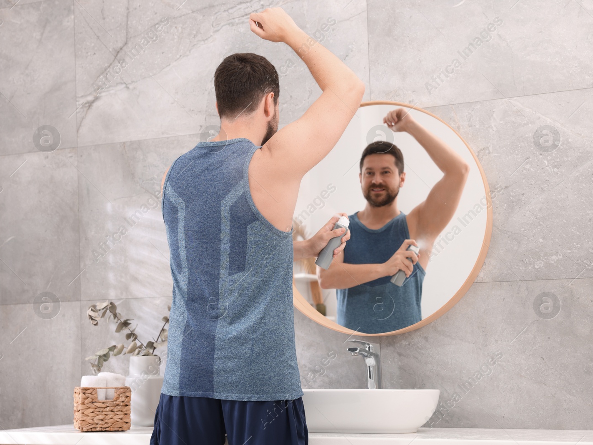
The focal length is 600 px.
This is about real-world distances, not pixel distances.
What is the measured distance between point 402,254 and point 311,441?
580 millimetres

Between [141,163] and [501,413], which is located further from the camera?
[141,163]

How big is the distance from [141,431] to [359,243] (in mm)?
770

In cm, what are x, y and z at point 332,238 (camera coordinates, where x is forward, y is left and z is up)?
(146, -9, -4)

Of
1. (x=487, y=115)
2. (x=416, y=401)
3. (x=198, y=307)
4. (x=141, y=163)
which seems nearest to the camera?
(x=198, y=307)

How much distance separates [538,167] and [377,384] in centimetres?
70

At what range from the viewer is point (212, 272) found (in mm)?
1022

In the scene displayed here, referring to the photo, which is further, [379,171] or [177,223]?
[379,171]

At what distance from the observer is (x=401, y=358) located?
1639mm

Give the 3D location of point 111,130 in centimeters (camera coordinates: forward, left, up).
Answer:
(197, 61, 30)

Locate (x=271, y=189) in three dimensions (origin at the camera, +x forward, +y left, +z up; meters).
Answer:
(1.02, 0.04, 0.06)

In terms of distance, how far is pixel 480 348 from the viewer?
1579mm

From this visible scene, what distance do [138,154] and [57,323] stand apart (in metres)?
0.61

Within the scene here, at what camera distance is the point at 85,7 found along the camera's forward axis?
2.04 m

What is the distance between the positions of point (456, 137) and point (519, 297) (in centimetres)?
45

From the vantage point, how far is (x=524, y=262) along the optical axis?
5.15 ft

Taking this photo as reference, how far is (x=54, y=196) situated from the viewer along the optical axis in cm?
201

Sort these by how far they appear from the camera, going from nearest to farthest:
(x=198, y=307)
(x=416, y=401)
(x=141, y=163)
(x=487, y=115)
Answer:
1. (x=198, y=307)
2. (x=416, y=401)
3. (x=487, y=115)
4. (x=141, y=163)

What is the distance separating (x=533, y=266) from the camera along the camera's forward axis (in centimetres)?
156

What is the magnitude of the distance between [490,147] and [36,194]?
4.80 feet

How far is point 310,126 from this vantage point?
1.05 meters

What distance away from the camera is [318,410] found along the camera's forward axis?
53.6 inches

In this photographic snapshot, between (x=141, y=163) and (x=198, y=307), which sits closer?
(x=198, y=307)
